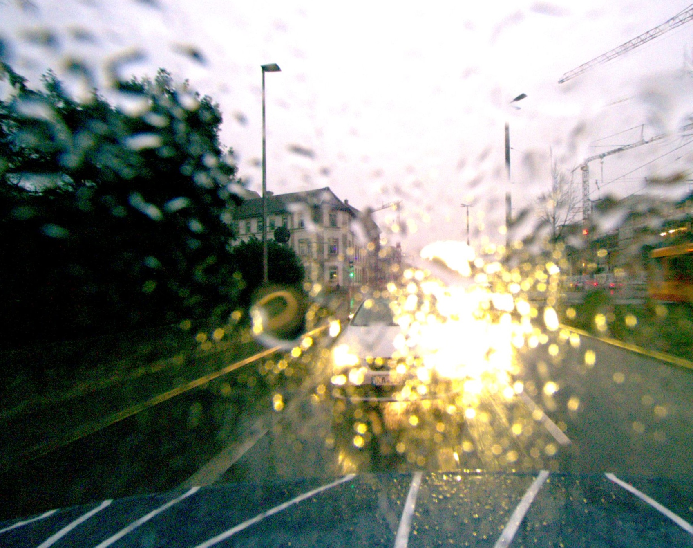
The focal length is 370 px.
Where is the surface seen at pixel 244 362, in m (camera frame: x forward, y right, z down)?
(8.61, -2.08, 1.92)

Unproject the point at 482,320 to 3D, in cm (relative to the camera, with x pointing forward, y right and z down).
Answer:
(1631, 638, 213)

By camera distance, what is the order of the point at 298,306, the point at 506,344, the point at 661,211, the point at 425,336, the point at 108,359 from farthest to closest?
the point at 661,211
the point at 298,306
the point at 506,344
the point at 108,359
the point at 425,336

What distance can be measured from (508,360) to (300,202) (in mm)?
53216

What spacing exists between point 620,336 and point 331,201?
48.8m

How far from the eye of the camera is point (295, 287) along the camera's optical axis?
16939 mm

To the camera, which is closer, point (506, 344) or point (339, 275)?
point (506, 344)

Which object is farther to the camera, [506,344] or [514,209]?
[514,209]

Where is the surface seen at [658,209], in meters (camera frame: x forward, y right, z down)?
(64.18, 62.30, -13.05)

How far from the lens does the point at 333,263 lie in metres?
53.3

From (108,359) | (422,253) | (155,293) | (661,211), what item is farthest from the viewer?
(661,211)

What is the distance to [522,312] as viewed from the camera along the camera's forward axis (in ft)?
51.5

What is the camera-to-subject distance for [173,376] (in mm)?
7537

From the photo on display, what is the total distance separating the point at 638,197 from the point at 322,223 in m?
66.0

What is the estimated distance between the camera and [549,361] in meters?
6.81

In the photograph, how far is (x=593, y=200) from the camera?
44896 mm

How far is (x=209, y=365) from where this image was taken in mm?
8606

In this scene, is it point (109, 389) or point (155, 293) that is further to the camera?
point (155, 293)

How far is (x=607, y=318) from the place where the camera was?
12.8 metres

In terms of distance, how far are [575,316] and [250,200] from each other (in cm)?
6239

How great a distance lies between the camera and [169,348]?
300 inches

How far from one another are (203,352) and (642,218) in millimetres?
88671

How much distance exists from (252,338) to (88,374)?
5.03 metres
